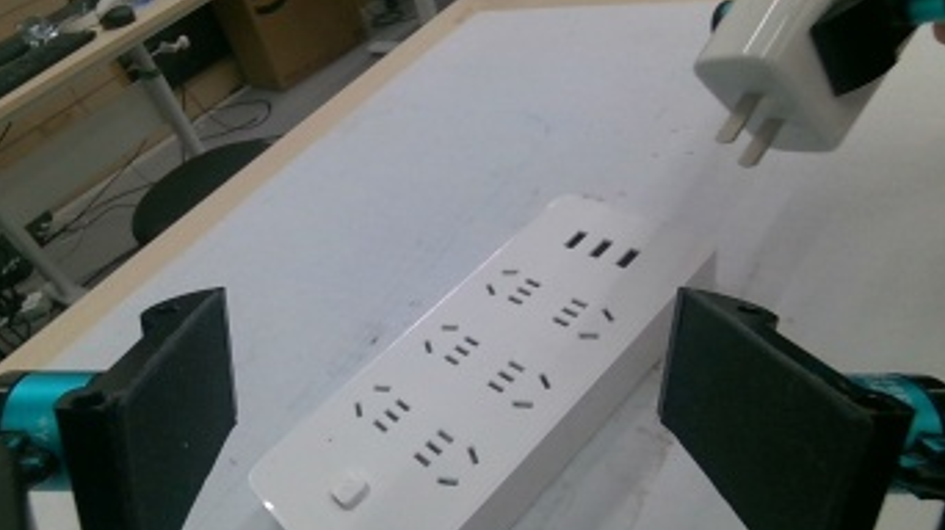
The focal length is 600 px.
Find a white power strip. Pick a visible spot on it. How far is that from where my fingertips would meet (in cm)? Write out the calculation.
Where the fingertips would meet: at (446, 357), depth ≈ 11.4 cm
White power strip: at (473, 401), depth ≈ 23.9 cm
Forward = object depth − fingertip depth = 23.9 − 11.4 = 12.5 cm
Right of the fingertips ≈ 2.2 cm
Down from the fingertips ≈ 2.6 cm
Total distance = √(forward² + right² + down²) = √(12.5² + 2.2² + 2.6²) = 13.0 cm
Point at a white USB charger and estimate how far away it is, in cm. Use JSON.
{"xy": [777, 62], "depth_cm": 15.8}
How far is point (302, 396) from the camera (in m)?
0.310
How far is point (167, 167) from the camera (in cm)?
231.0
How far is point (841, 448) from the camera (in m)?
0.067
